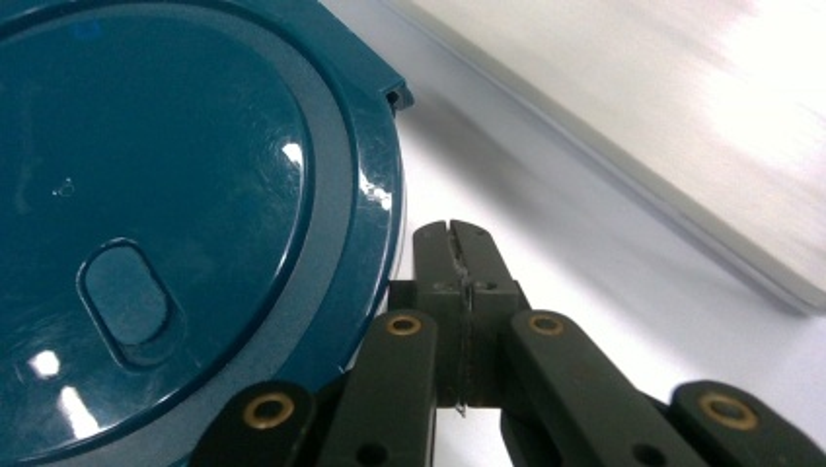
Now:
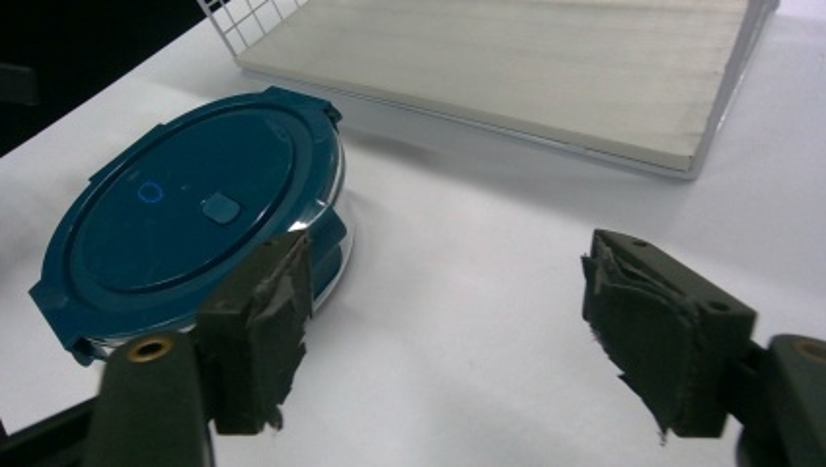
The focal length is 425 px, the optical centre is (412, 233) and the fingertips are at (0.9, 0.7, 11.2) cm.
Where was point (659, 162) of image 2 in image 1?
[784, 283]
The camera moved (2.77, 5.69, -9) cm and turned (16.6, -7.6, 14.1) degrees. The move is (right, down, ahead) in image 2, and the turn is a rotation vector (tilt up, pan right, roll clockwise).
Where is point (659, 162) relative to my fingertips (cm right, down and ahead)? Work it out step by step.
Same point in image 1: (784, 283)
Lens distortion: small
With the camera's turn undone = (784, 283) rotated by (-16.6, 7.6, -14.1) degrees = (939, 309)
Shift in x = 939 - 659 = 280 px
Pixels from centre = 939 - 412 = 527 px
Depth = (focal length * move right - pixels from centre * move ahead) / shift = (425 * 2.77 - 527 * (-9)) / 280 = (1177.25 - (-4743)) / 280 = 5920.25 / 280 = 21.1 cm
Right of the camera = (x - centre x) * depth / focal length = (659 - 412) * 21.1 / 425 = 12.3 cm
Down from the camera = (y - centre y) * depth / focal length = (162 - 233) * 21.1 / 425 = -3.5 cm
Offset = (right, down, depth) - fingertips = (12.3, -3.5, 21.1) - (0.9, 0.7, 11.2) = (11.4, -4.2, 9.9) cm
Is that point where the fingertips would close? no
